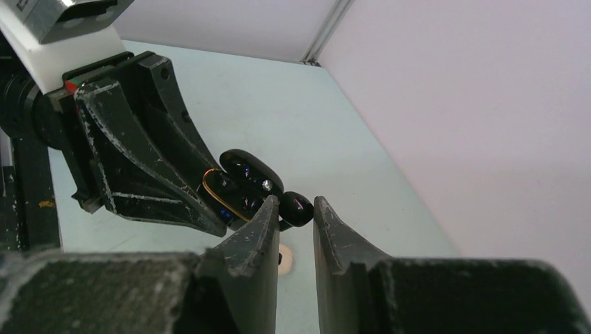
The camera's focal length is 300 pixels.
Using depth, how far is the surface at (433, 239) from the surface at (419, 141)? Report lengths in cm.
Answer:
Around 23.6 cm.
Farther one, the surface at (269, 204) or the surface at (419, 141)?
Answer:
The surface at (419, 141).
How far do you reckon the surface at (269, 204) is from the surface at (183, 74)? Report lengths in cm.
Answer:
Somewhere around 56.6 cm.
What's the extra depth of the surface at (433, 239) beyond the surface at (147, 91)? Report lengths in cm.
Answer:
About 47.5 cm further away.
Depth estimate for the surface at (520, 42), please. Report lengths in cm.
Answer:
The surface at (520, 42) sits about 56.2 cm away.
For this image, determine the depth of the surface at (243, 92). Report lengths in cm.
Answer:
66.9 cm from the camera.
From this vantage point, how far off is the surface at (183, 74)? Report lengths in cm.
Answer:
About 60.9 cm.
